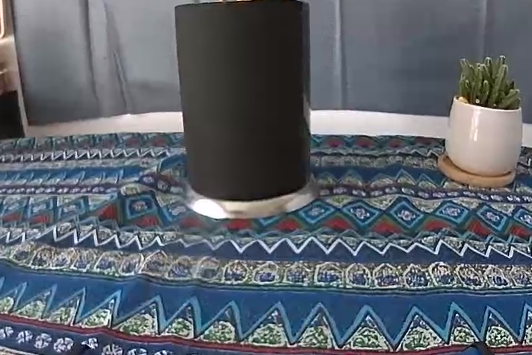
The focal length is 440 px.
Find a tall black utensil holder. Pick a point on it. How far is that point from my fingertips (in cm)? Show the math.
Where the fingertips would meet: pixel (277, 346), depth ≈ 12.9 cm
Tall black utensil holder: pixel (241, 53), depth ≈ 29.2 cm
Ahead = object depth - fingertip depth = 29.2 - 12.9 = 16.3 cm
Right of the fingertips ≈ -2.4 cm
Down from the fingertips ≈ -15.6 cm
Total distance = √(ahead² + right² + down²) = √(16.3² + (-2.4)² + (-15.6)²) = 22.7 cm
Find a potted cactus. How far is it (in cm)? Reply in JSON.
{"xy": [483, 141], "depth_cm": 37.3}
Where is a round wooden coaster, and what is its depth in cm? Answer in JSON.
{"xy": [448, 166], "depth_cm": 40.9}
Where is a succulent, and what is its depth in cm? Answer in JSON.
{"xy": [483, 83], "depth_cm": 36.9}
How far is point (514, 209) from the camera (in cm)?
34.1
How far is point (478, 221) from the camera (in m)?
0.32
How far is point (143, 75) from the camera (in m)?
0.65
